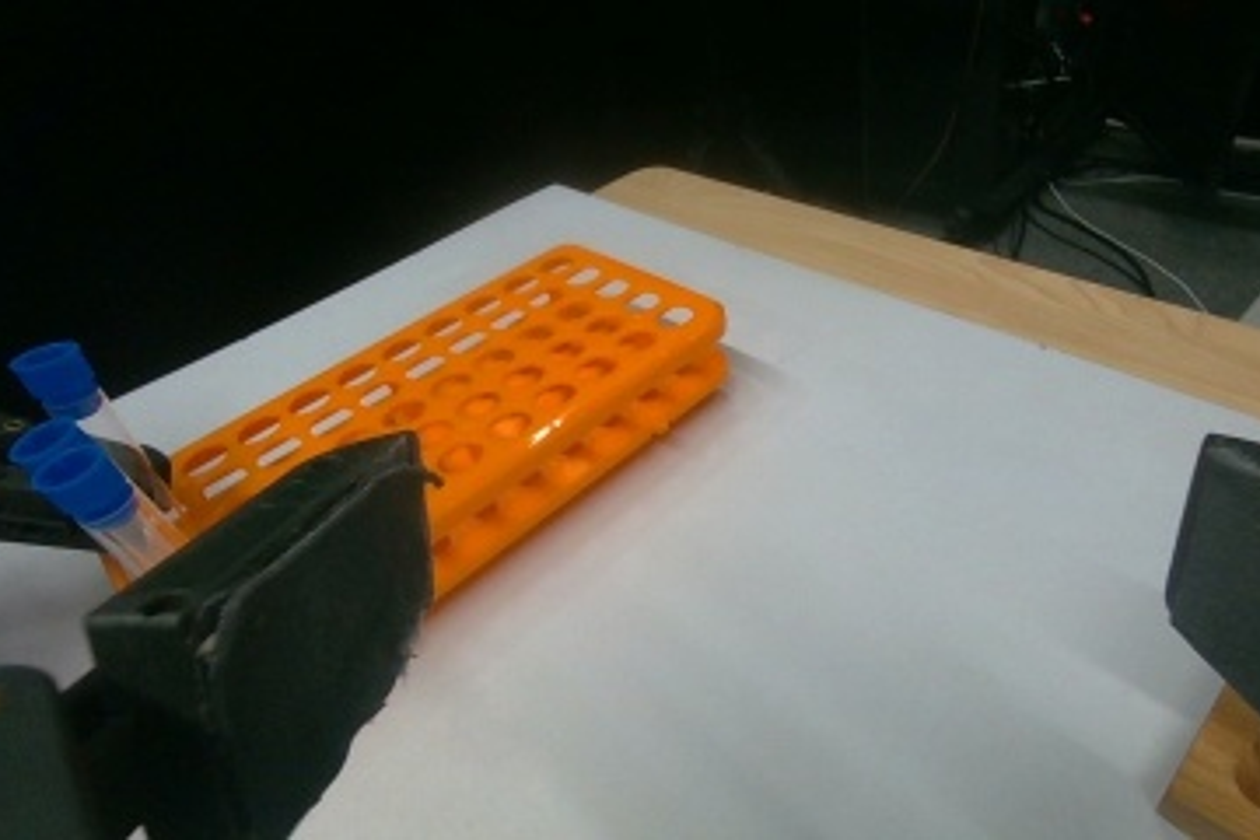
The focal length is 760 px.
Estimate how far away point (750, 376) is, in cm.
37.7
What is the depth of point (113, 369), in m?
0.903
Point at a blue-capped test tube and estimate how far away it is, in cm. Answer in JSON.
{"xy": [54, 369], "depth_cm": 21.5}
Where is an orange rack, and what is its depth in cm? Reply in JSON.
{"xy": [554, 369], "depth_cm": 32.0}
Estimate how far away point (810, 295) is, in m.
0.427
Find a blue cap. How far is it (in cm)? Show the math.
Position in the image: (78, 481)
Endpoints: (58, 455), (117, 524)
Apparent size = sqrt((117 - 58)^2 + (524 - 455)^2) = 91 px
Actual size: about 2.3 cm
Distance from the camera = focal length * actual size / apparent size = 760 * 2.3 / 91 = 19.2 cm
